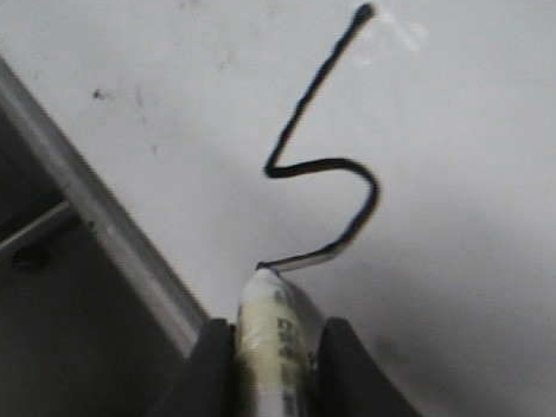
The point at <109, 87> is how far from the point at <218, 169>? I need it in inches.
2.7
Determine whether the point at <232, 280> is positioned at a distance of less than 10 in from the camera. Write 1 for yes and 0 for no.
1
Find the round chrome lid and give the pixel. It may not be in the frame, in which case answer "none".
none
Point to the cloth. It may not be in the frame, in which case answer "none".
none
